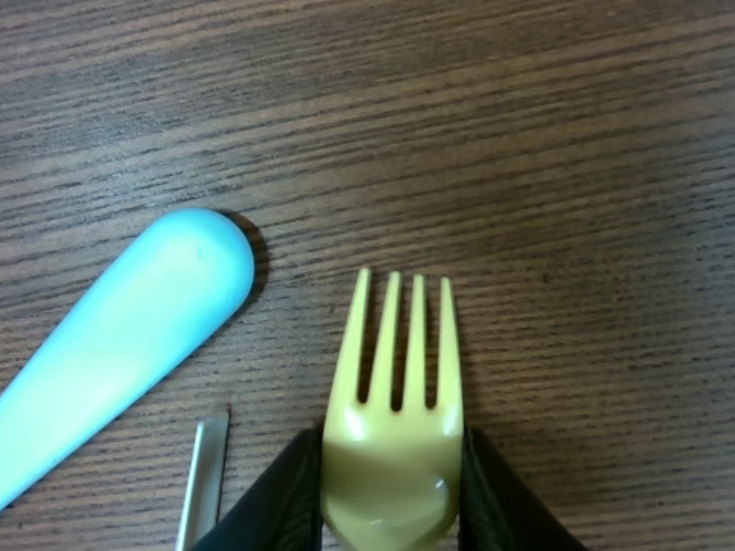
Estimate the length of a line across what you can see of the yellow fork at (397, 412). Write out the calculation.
True size ~ 2.5 cm
Endpoints: (328, 408), (463, 417)
Apparent size = sqrt((463 - 328)**2 + (417 - 408)**2) = 135 px
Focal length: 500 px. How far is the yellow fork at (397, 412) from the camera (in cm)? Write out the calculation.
Distance = focal length * true size / apparent size = 500 * 2.5 / 135 = 9.3 cm
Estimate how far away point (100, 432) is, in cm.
10.0
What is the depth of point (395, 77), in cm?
9.3
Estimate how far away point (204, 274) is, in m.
0.09
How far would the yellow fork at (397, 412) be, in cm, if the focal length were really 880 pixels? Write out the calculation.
Distance = focal length * true size / apparent size = 880 * 2.5 / 135 = 16.3 cm
